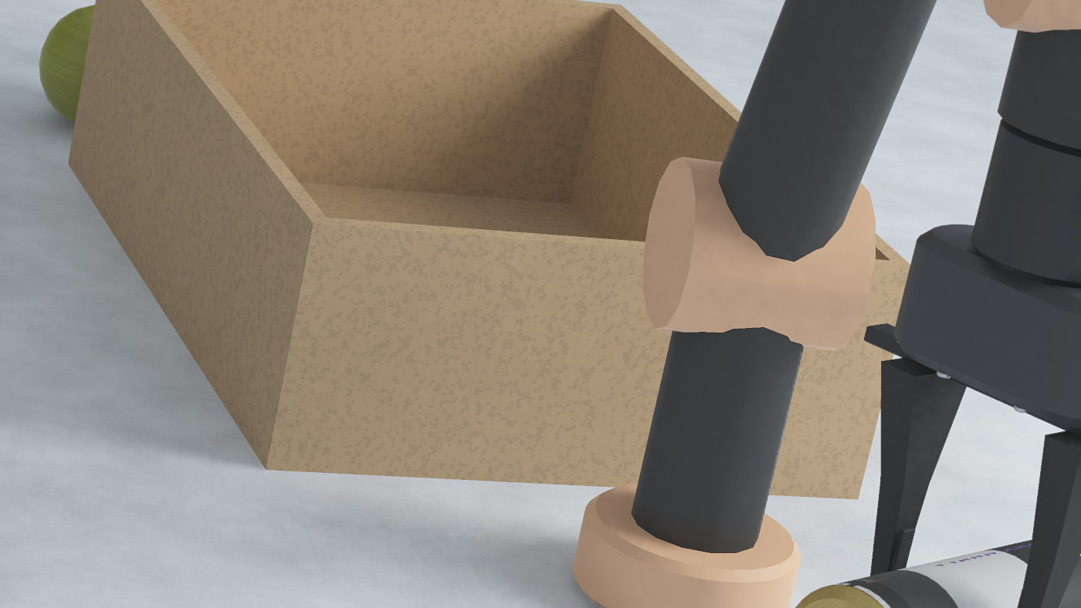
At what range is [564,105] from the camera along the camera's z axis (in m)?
2.196

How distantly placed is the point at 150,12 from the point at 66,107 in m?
0.183

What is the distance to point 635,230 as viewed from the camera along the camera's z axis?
2.132 metres

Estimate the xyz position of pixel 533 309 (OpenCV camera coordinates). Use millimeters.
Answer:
(-3, 2, 1787)

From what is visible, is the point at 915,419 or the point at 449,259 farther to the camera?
the point at 449,259

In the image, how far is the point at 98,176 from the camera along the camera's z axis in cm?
206.2

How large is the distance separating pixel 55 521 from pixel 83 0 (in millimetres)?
800

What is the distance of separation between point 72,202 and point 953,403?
769mm

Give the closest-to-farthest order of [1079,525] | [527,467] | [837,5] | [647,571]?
[1079,525], [837,5], [647,571], [527,467]

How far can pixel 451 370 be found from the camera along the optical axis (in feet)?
5.858

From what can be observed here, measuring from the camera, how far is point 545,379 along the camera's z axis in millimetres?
1804

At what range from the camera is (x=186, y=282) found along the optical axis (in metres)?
1.904

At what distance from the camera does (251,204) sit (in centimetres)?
181.8

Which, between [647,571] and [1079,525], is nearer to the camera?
[1079,525]

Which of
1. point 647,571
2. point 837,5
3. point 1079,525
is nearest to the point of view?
point 1079,525

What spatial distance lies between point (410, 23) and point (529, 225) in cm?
13.0

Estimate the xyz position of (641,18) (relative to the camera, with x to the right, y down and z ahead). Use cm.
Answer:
(6.8, -19.3, 264.5)

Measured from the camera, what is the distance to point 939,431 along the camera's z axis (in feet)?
4.618

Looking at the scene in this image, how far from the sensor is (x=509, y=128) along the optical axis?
219.0cm

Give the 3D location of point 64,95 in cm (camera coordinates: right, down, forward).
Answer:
(-26.2, -11.5, 215.5)

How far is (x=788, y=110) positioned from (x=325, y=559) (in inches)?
11.33

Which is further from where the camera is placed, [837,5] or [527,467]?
[527,467]

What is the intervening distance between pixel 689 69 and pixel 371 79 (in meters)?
0.181
